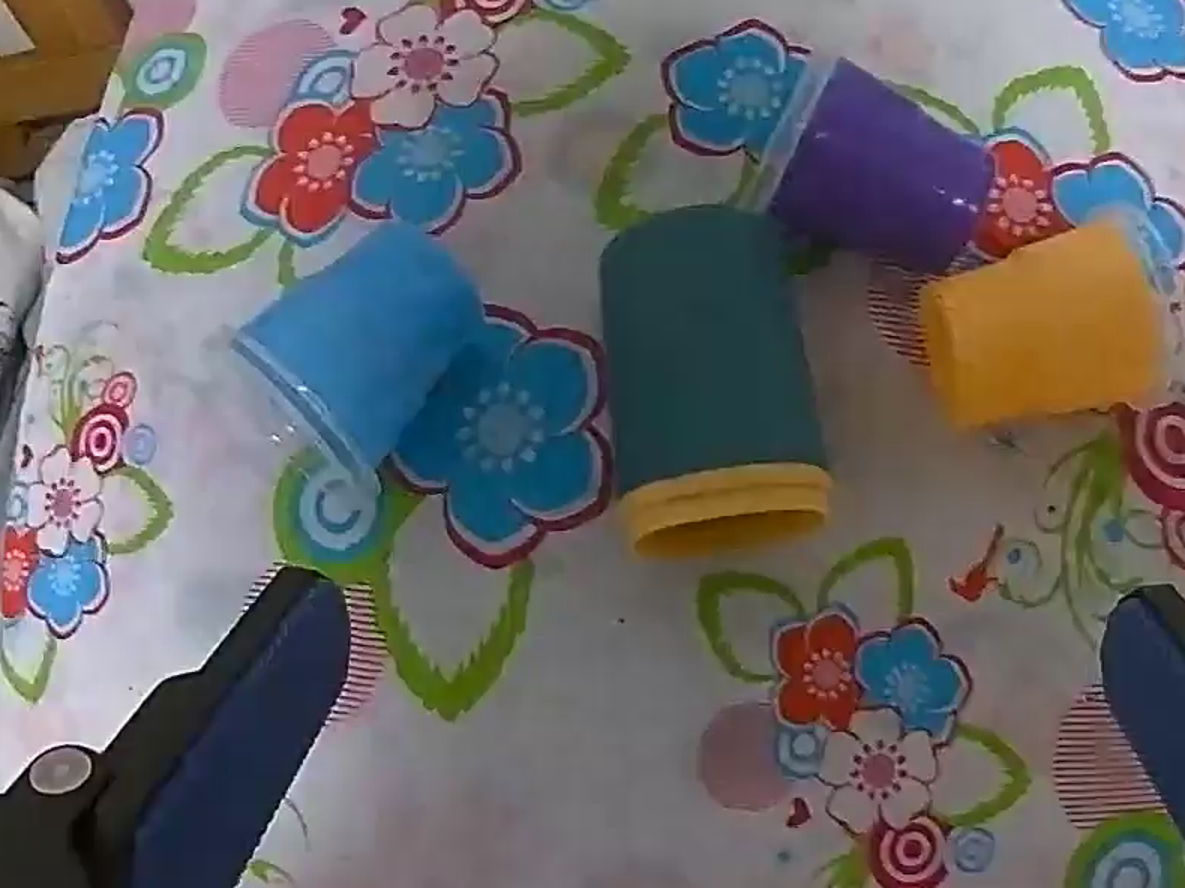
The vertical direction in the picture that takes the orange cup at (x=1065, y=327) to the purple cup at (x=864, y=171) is up.
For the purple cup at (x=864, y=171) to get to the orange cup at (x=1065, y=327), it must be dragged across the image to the right.
